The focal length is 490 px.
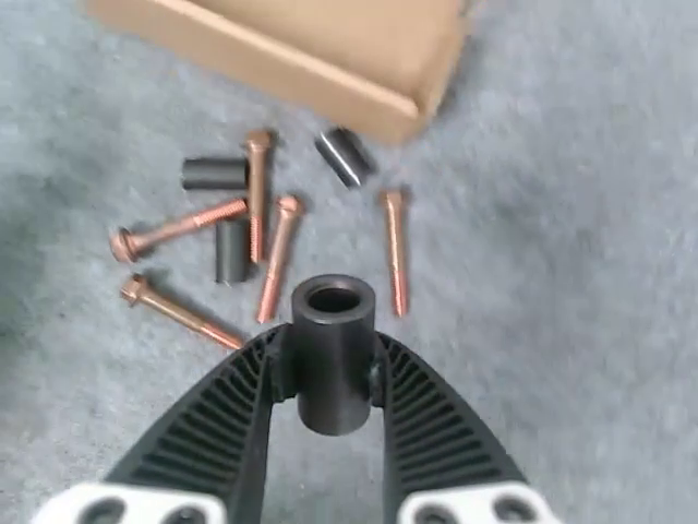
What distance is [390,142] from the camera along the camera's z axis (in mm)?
279

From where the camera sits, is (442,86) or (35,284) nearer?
(442,86)

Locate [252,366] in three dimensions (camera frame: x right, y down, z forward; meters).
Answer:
(-0.025, 0.024, 0.115)

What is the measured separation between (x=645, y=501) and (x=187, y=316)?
309 millimetres

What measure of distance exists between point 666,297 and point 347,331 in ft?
0.933

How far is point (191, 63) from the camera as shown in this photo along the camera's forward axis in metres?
0.282

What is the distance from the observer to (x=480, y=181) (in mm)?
301

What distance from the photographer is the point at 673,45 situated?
317 mm

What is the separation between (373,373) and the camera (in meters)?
0.122

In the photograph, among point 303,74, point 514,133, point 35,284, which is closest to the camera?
point 303,74

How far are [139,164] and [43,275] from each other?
0.081 meters

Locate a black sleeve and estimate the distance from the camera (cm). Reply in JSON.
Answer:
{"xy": [331, 399], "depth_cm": 12.4}

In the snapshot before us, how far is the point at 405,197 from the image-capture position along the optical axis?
0.971 ft

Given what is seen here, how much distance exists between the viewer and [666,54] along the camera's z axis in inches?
12.45

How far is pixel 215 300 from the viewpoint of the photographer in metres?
0.284

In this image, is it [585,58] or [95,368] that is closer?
[95,368]

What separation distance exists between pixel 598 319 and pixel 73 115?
1.092ft

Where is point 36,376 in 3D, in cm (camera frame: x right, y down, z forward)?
(-17.9, 6.3, 27.3)

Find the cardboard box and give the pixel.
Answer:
[295, 44]
